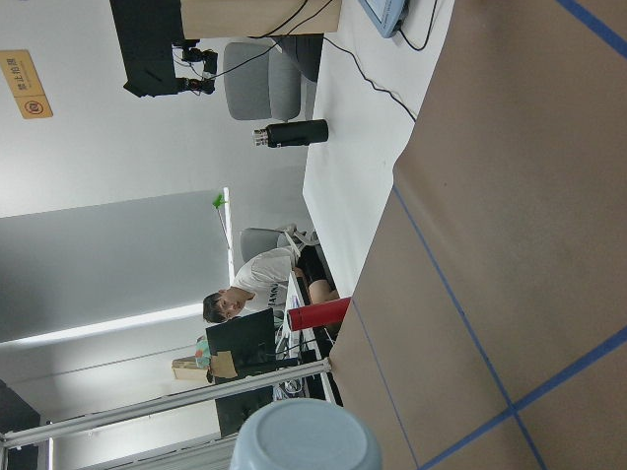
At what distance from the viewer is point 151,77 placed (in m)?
1.167

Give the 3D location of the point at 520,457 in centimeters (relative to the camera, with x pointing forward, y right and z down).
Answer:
(58.6, 26.6, 28.7)

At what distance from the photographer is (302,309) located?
1305mm

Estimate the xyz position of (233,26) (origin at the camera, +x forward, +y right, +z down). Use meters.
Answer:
(1.136, -0.200, -0.522)

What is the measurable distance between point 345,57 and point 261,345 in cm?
149.5

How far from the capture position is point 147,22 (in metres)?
1.062

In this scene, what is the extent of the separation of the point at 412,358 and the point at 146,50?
3.081ft

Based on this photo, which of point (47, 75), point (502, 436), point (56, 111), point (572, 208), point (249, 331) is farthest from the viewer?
point (56, 111)

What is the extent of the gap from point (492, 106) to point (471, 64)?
2.50 inches

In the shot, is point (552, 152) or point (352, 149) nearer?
point (552, 152)

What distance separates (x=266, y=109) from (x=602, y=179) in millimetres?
2468

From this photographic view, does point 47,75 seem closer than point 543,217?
No

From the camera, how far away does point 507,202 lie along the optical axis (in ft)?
1.739

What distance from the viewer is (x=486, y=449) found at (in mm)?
659

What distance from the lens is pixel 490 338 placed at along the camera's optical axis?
0.604m

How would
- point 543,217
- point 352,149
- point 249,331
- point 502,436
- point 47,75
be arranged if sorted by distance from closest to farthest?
point 543,217 < point 502,436 < point 352,149 < point 249,331 < point 47,75

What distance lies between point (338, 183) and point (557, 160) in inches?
37.81

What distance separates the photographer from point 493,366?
0.609m

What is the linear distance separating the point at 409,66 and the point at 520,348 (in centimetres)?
58.0

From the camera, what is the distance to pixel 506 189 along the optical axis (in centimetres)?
52.6

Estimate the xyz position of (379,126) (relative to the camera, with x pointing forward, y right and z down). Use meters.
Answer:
(1.065, 0.153, -0.254)

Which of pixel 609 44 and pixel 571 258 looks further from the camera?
pixel 571 258

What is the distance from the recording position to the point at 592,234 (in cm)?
42.4
